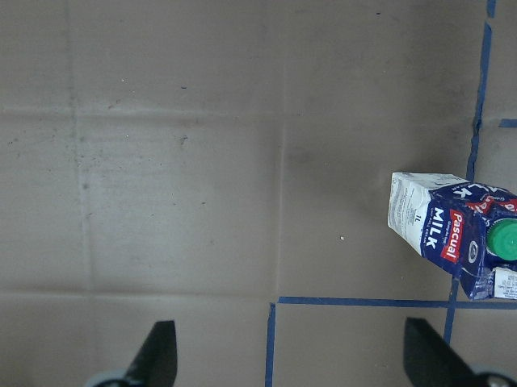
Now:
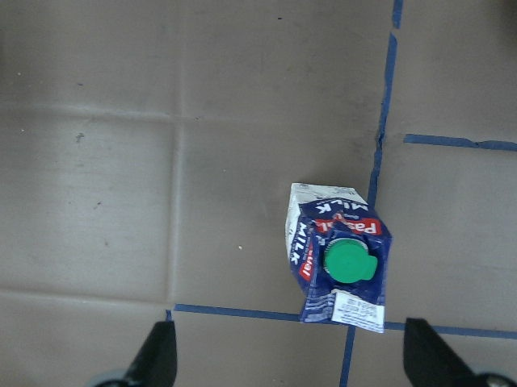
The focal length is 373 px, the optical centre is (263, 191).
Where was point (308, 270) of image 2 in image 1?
[453, 252]
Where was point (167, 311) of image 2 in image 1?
[271, 304]
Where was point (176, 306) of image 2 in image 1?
[280, 299]
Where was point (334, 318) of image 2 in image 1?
[496, 295]
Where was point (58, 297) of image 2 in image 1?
[163, 297]
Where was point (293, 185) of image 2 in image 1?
[395, 174]
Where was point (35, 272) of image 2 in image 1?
[141, 275]
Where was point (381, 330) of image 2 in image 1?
out of view
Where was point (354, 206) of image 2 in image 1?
[492, 189]
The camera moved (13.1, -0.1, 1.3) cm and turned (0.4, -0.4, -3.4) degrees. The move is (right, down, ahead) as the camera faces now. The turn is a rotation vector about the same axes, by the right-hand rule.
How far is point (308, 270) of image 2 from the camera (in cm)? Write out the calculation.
In image 1: (453, 252)
Lens distortion: small
Without the rotation = (453, 252) rotated by (-0.4, 0.4, 3.4) degrees = (452, 266)
Disparity in x = 452 - 308 = 144 px
Pixels from centre = 452 - 263 = 189 px
Depth = (focal length * move right - pixels from centre * move ahead) / disparity = (373 * 13.1 - 189 * 1.3) / 144 = (4886.3 - 245.7) / 144 = 4640.6 / 144 = 32.2 cm
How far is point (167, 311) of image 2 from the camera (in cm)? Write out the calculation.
In image 1: (271, 304)
Lens distortion: small
Without the rotation = (271, 304) rotated by (-0.4, 0.4, 3.4) degrees = (267, 307)
Disparity in x = 267 - 167 = 100 px
Pixels from centre = 267 - 263 = 4 px
Depth = (focal length * move right - pixels from centre * move ahead) / disparity = (373 * 13.1 - 4 * 1.3) / 100 = (4886.3 - 5.2) / 100 = 4881.1 / 100 = 48.8 cm
